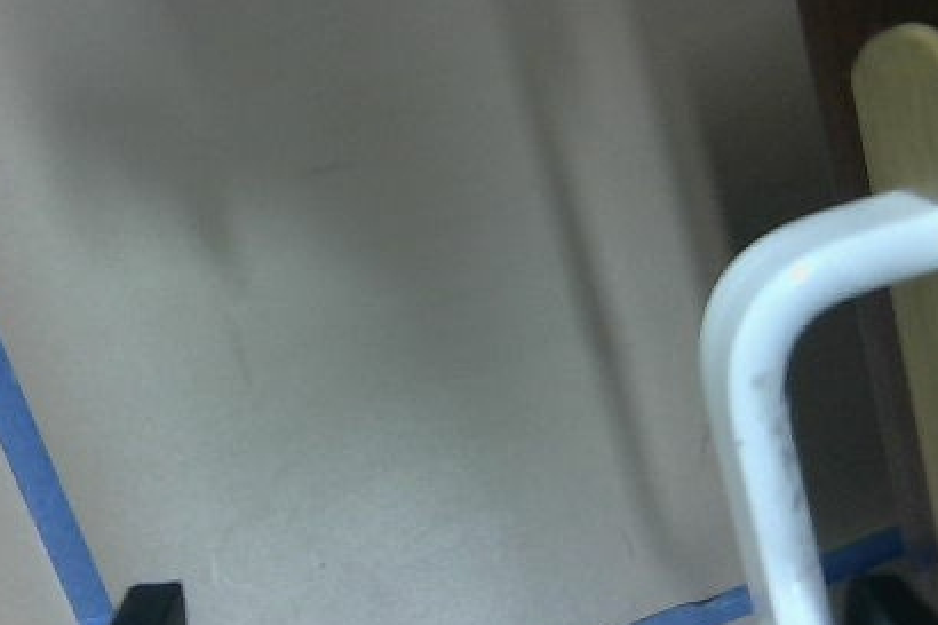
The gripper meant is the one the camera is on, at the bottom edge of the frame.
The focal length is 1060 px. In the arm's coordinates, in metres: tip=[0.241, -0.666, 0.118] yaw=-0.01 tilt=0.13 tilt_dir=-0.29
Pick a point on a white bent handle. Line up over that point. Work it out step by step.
White bent handle: at (785, 424)
Going straight down, the gripper lands at: (413, 370)
Error right in the image ≈ 0.034 m
Error up in the image ≈ 0.032 m, ignoring height (the point only appears below the landing spot because of the viewpoint)
Image right, in the arm's axes = (cos(yaw), sin(yaw)) = (cos(-0.01), sin(-0.01)) = (1.000, -0.010)
Image up, in the arm's axes = (-sin(yaw), cos(yaw)) = (0.010, 1.000)
Move = error right · image right + error up · image up = 0.034 · (1.000, -0.010) + 0.032 · (0.010, 1.000) = (0.034, 0.032) m
New position = tip + move = (0.241, -0.666) + (0.034, 0.032) = (0.275, -0.634) m
Length of the move = √(0.034² + 0.032²) = 0.047 m
Lined up before moving (within 0.02 m)? 0.047 ≥ 0.02, so no
